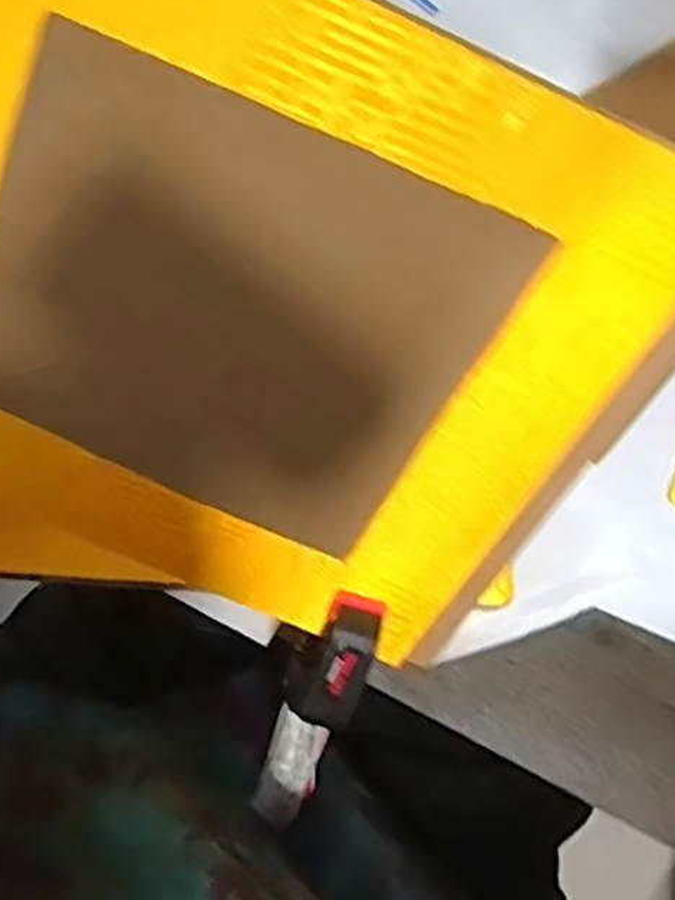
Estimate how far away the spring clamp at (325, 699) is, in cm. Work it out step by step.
Edges: (343, 594), (284, 829)
Physical size ≈ 9.3 cm
Size in pixels = √((343 − 284)² + (829 − 594)²) = 242 px
Focal length ≈ 860 px
Depth = focal length × physical size / size in pixels = 860 × 9.3 / 242 = 33.0 cm
